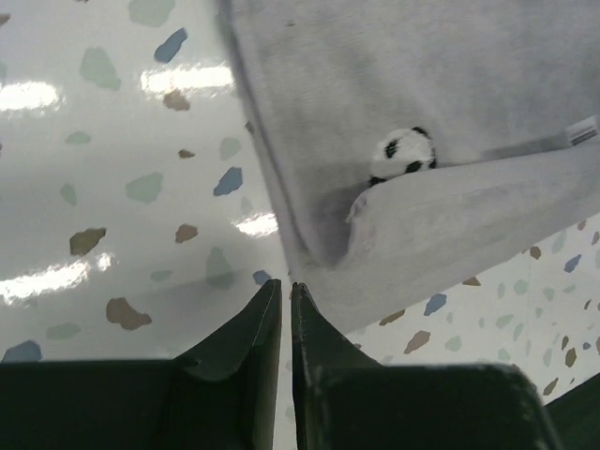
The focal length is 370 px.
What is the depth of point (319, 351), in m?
0.08
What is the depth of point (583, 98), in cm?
24.3
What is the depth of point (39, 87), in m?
0.13
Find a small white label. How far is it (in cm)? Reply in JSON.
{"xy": [584, 131], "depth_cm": 24.9}
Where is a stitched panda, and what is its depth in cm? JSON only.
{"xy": [407, 152], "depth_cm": 18.5}
